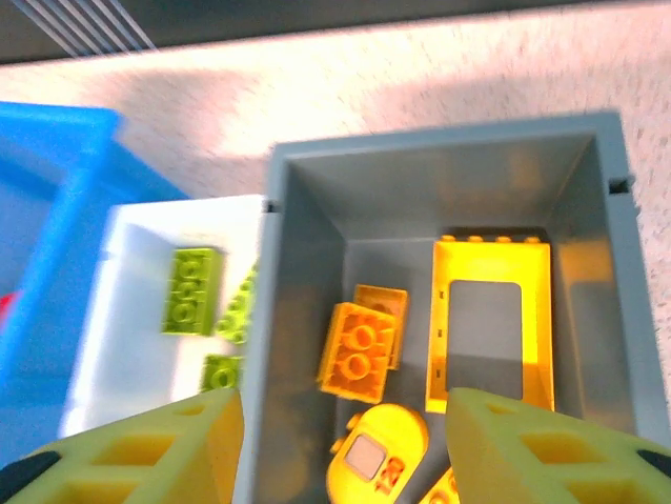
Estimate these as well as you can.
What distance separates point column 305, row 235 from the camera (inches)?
The depth is 8.7 inches.
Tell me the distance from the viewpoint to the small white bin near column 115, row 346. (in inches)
Looks like 10.2 inches.
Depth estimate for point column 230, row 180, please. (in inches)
Maybe 13.9 inches.
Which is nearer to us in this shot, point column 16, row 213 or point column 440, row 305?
Looks like point column 440, row 305.
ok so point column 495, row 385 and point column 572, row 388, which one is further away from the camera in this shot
Point column 495, row 385 lies farther out.
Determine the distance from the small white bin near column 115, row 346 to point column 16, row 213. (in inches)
6.8 inches
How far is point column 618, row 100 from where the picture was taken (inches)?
Point column 618, row 100 sits about 11.1 inches away.
